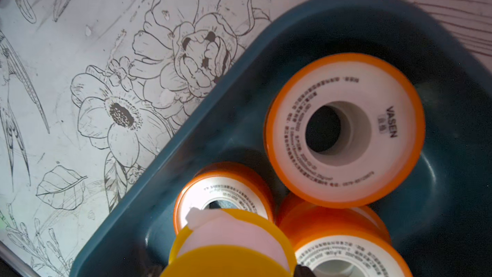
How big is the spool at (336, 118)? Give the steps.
Physical span ≈ 7.2 cm
Edges: (298, 71), (392, 189)
Apparent span = √((392 − 298)² + (189 − 71)²) = 151 px
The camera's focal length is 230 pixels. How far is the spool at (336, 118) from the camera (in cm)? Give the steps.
Depth = focal length × physical span ÷ apparent span = 230 × 7.2 ÷ 151 = 11.0 cm
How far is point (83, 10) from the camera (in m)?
0.180
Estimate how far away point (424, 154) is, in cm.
15.1
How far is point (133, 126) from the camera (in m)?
0.188
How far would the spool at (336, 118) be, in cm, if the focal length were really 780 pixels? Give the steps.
Depth = focal length × physical span ÷ apparent span = 780 × 7.2 ÷ 151 = 37.2 cm
